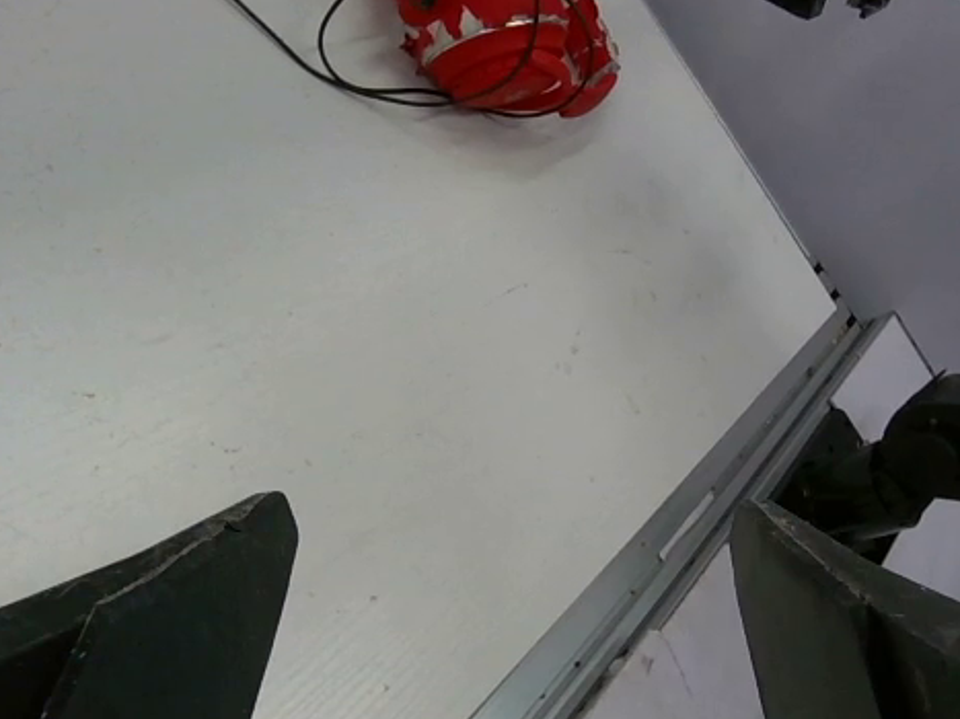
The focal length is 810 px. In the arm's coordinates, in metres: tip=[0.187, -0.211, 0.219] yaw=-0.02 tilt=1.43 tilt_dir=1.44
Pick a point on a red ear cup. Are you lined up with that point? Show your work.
Red ear cup: pixel (467, 1)
Where the gripper would land, going straight down: (179, 683)
Error right in the picture ≈ 0.052 m
Error up in the picture ≈ 0.353 m
Picture right, in the arm's axes = (cos(yaw), sin(yaw)) = (cos(-0.02), sin(-0.02)) = (1.000, -0.020)
Picture up, in the arm's axes = (-sin(yaw), cos(yaw)) = (0.020, 1.000)
Move = error right × picture right + error up × picture up = 0.052 × (1.000, -0.020) + 0.353 × (0.020, 1.000) = (0.059, 0.352) m
Goal = tip + move = (0.187, -0.211) + (0.059, 0.352) = (0.246, 0.141) m
Distance to move = √(0.059² + 0.352²) = 0.357 m
Lined up (within 0.02 m)? 0.357 ≥ 0.02, so no
